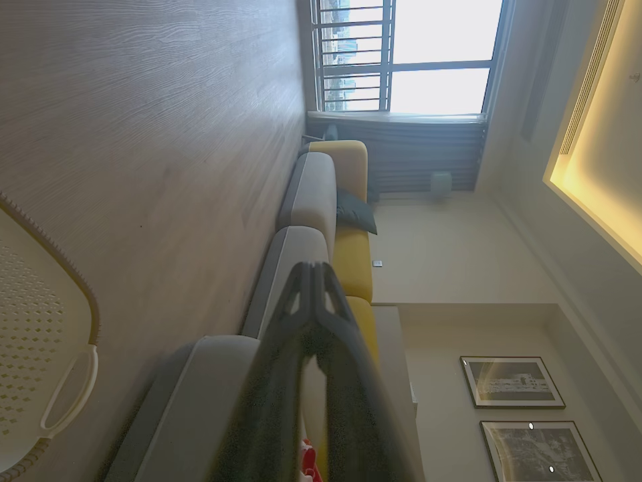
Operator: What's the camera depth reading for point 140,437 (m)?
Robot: 0.64
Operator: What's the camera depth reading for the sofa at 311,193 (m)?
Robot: 2.25
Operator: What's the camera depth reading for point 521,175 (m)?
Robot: 3.27
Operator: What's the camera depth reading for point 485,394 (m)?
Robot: 2.31
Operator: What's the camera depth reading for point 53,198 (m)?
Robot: 0.54
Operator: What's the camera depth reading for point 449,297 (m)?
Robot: 2.62
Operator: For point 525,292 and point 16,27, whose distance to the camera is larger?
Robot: point 525,292
